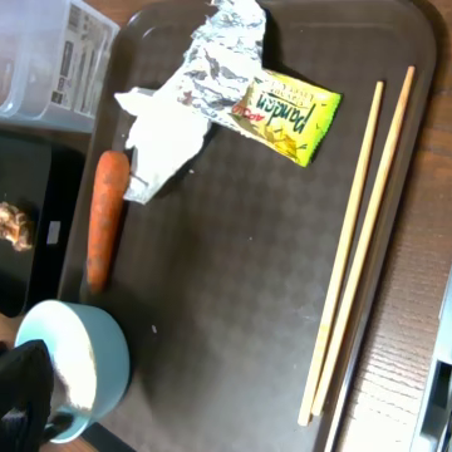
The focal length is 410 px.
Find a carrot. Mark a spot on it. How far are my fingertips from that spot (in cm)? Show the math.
Where the fingertips would meet: at (267, 373), depth ~ 9.5 cm
Carrot: at (112, 177), depth ~ 36.7 cm
Ahead = object depth - fingertip depth = 36.7 - 9.5 = 27.2 cm
Right of the fingertips ~ -14.1 cm
Down from the fingertips ~ -7.6 cm
Total distance = sqrt(ahead**2 + right**2 + down**2) = sqrt(27.2**2 + (-14.1)**2 + (-7.6)**2) = 31.6 cm
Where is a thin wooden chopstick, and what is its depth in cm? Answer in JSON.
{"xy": [371, 215], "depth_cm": 26.6}
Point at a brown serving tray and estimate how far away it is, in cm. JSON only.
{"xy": [212, 296], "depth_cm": 33.0}
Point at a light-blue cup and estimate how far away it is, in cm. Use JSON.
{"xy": [75, 327], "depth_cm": 33.8}
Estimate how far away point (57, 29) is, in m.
0.344
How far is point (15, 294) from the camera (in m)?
0.456
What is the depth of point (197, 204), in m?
0.344
